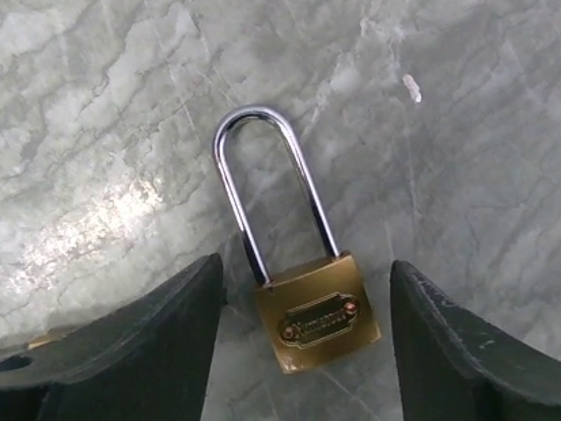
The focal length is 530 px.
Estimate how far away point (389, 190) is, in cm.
15.6
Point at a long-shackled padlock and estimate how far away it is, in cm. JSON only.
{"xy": [315, 307], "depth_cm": 14.6}
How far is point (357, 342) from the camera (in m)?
0.148
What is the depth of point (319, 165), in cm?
15.4
